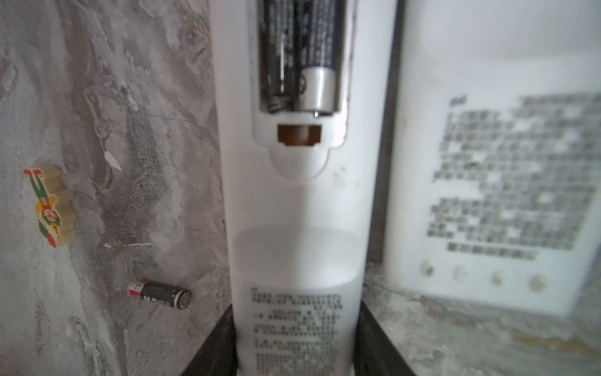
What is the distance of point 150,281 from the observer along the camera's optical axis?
0.141m

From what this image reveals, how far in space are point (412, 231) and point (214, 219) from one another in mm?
89

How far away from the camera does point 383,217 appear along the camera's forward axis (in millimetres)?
82

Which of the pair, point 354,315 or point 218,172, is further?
point 218,172

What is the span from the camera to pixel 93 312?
0.593ft

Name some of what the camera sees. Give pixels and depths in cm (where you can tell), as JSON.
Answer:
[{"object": "loose battery", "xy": [158, 295], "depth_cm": 12.8}, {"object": "narrow remote control", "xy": [299, 201]}]

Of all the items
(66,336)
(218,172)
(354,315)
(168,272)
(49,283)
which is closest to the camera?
(354,315)

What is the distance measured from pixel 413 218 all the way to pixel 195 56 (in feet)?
0.328

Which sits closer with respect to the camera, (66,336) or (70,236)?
(70,236)

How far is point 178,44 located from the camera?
88 millimetres

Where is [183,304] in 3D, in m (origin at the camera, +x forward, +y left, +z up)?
(0.126, 0.066, -0.062)

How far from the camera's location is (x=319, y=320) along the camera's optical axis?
7.0 centimetres

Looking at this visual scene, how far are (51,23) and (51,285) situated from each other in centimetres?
20.6

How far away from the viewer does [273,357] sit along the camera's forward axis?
6.5 centimetres

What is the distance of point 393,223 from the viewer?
67 mm

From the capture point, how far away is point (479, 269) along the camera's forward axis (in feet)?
0.196

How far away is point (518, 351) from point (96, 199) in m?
0.226

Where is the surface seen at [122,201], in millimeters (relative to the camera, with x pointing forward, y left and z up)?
(127, 104, -4)
